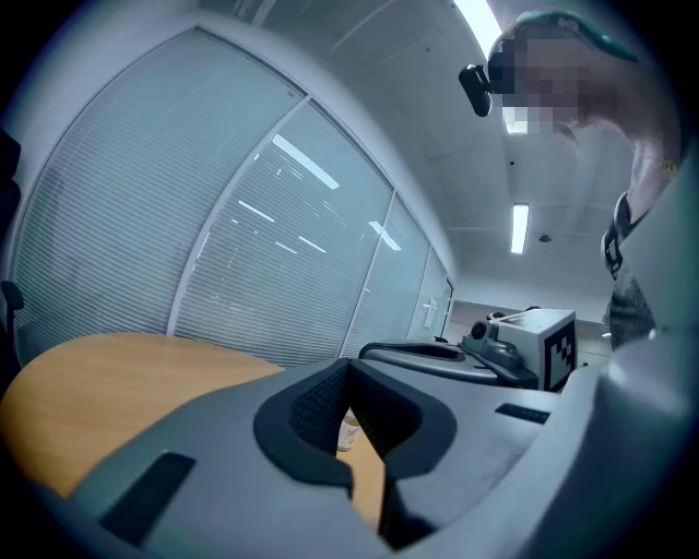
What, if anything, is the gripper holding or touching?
The gripper does not appear to be holding anything.
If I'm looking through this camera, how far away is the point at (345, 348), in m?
1.244m
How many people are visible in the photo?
One person.
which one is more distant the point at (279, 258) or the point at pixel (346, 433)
the point at (279, 258)
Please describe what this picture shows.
A fisheye view from a grey and black gripper shows a wooden table beside glass partitions with blinds, a second device with a black-and-white marker, and a person whose face is pixelated.
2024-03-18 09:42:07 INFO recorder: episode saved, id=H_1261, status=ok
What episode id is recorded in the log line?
H_1261
